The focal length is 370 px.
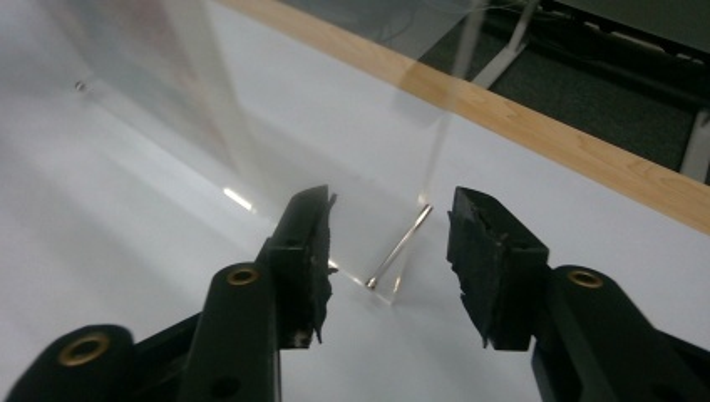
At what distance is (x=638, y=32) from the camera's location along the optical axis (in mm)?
1649

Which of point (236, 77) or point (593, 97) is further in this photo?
point (593, 97)

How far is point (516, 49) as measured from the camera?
153.6 centimetres

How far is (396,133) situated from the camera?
0.33m

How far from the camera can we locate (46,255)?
0.23 meters

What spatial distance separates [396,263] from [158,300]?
0.15 m

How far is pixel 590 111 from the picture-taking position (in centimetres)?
138.6

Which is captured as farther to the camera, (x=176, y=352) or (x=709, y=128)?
(x=709, y=128)

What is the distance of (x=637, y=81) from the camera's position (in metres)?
1.52

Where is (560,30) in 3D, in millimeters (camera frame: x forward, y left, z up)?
(1702, -969, 799)

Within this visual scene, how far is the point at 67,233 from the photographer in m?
0.24

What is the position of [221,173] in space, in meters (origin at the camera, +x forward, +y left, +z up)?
(0.286, 0.104, 0.021)

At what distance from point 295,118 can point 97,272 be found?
191mm

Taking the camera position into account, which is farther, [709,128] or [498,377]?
[709,128]

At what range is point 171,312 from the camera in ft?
0.72

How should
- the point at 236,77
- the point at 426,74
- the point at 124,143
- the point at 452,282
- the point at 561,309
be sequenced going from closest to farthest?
1. the point at 561,309
2. the point at 452,282
3. the point at 124,143
4. the point at 236,77
5. the point at 426,74

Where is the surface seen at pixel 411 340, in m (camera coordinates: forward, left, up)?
(0.219, -0.034, -0.084)

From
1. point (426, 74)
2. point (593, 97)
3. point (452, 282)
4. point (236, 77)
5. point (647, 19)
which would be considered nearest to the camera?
point (452, 282)

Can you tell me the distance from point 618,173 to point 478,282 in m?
0.34

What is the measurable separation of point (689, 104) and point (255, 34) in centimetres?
178.8

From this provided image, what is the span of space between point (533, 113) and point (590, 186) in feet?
0.38

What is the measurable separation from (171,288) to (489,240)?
0.21m

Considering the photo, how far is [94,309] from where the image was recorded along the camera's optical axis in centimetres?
21.6
